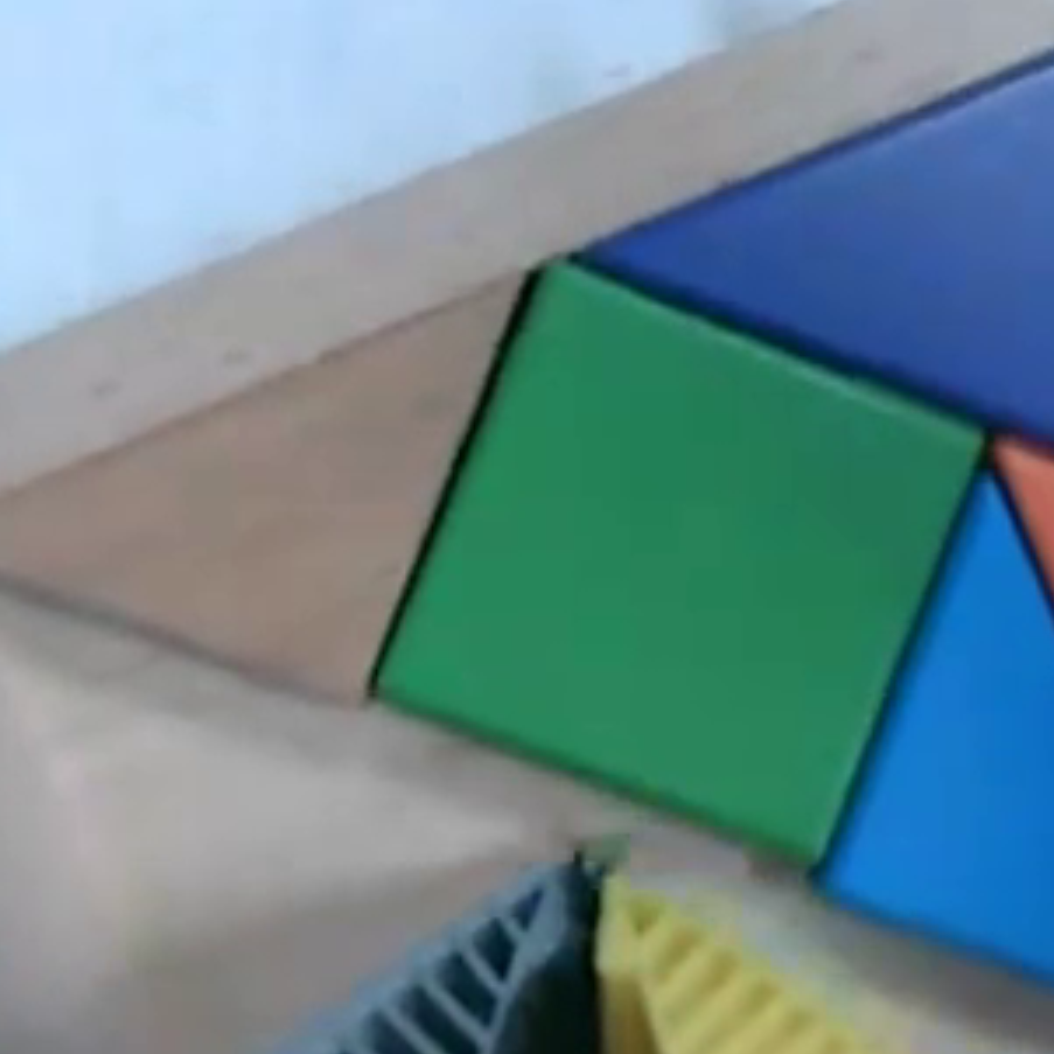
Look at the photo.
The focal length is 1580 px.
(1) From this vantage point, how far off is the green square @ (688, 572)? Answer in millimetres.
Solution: 119 millimetres
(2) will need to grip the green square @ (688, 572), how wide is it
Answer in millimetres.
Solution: 36 millimetres
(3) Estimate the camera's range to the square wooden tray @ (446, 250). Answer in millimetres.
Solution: 121 millimetres
